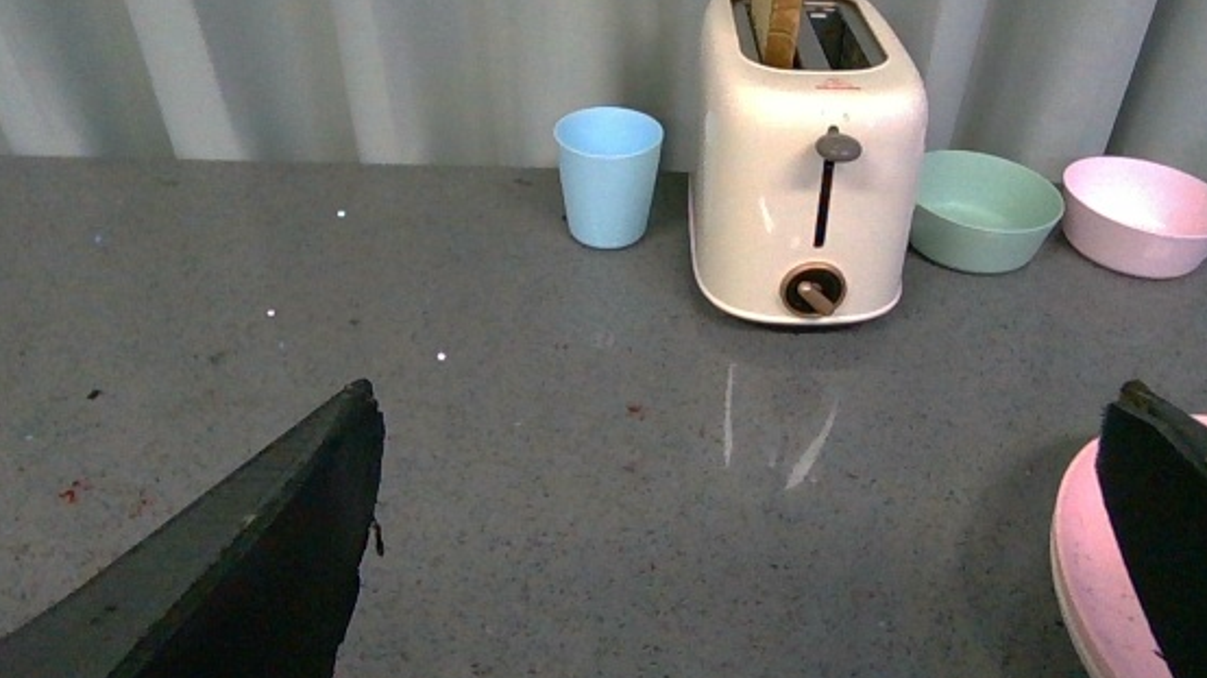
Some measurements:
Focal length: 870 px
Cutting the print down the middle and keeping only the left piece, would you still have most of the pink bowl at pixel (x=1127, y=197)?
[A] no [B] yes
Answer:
A
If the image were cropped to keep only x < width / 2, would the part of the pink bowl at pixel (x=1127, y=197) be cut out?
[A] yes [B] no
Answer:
A
